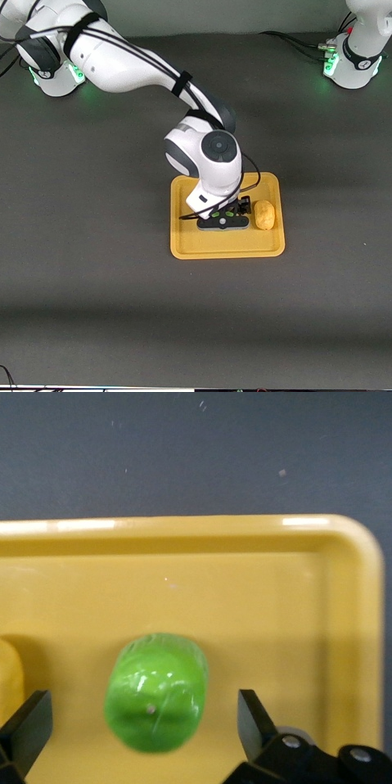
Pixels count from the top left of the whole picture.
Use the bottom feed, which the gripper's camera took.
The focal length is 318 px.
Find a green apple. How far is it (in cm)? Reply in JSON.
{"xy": [157, 692], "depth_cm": 17.3}
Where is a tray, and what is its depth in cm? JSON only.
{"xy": [165, 533], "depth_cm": 22.7}
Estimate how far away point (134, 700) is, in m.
0.173
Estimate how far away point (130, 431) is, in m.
0.247
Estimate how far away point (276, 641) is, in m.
0.248
